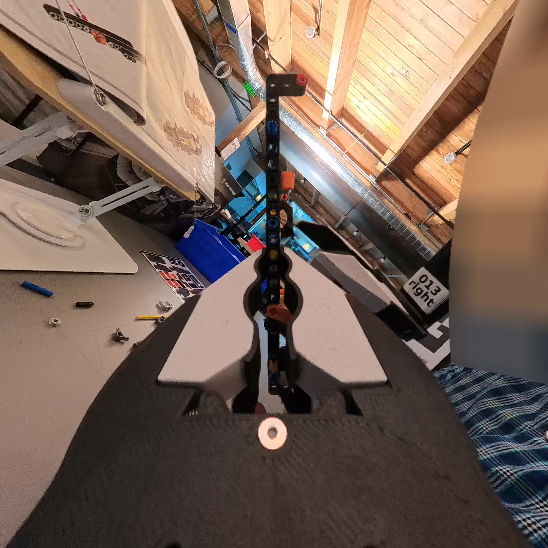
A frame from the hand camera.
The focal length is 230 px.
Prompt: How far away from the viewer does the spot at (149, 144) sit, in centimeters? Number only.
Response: 25.3

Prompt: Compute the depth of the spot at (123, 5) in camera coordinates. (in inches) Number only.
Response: 8.0

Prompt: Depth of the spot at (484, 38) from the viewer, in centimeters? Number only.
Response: 169.1

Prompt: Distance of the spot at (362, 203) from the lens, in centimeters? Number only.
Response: 431.2

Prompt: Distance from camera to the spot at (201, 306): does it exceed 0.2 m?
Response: nope

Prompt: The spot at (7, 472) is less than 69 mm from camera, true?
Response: nope

